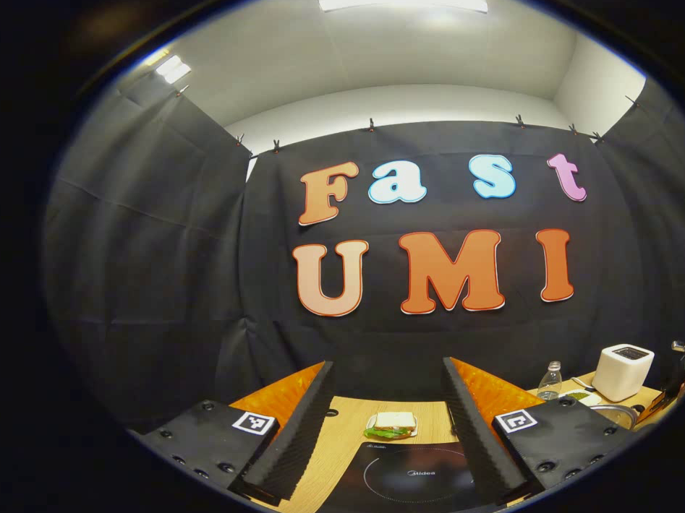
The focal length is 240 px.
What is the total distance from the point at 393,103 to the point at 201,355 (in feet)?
7.60

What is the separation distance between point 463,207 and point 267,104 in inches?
103.39

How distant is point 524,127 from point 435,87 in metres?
1.47

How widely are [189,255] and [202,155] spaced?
50.3cm

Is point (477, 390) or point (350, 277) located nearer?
point (477, 390)

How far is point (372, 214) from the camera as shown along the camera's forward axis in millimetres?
789

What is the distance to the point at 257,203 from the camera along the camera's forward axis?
1.00 metres

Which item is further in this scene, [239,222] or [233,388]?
[239,222]

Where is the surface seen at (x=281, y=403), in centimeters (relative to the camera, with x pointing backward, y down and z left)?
(-9.3, 8.4, 3.5)

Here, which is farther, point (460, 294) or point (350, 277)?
point (350, 277)

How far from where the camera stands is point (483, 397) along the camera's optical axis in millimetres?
79

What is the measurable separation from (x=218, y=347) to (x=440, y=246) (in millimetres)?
892

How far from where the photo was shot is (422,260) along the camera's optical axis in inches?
27.09

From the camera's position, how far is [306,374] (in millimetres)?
128

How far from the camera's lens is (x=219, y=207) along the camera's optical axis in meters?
0.90

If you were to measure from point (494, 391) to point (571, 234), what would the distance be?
79.3 cm

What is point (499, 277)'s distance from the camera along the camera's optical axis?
1.889ft

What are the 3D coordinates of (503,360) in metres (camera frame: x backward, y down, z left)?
(-0.517, 0.375, -0.480)

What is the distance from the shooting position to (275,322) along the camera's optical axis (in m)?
0.90

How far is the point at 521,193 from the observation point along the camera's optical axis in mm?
577

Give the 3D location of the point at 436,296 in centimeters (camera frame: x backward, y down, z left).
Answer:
(-65.5, 14.1, -28.4)

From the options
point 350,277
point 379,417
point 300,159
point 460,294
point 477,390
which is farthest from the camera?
point 300,159

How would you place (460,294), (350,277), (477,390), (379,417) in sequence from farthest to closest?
(350,277)
(460,294)
(379,417)
(477,390)
